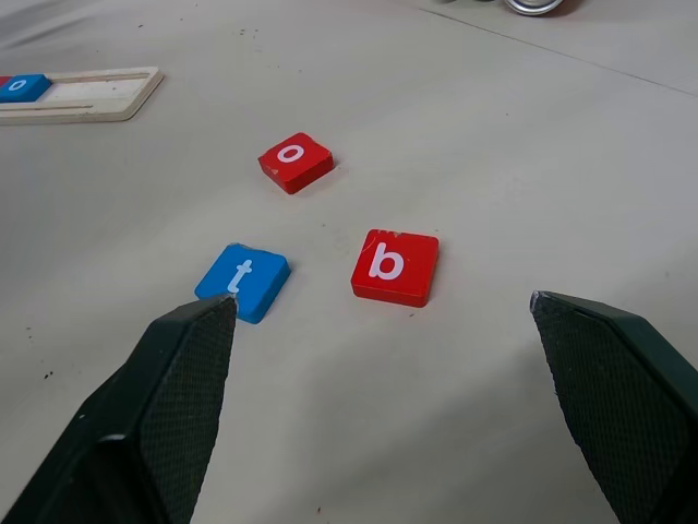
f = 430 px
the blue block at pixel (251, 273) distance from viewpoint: 18 cm.
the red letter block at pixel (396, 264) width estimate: 3 cm.
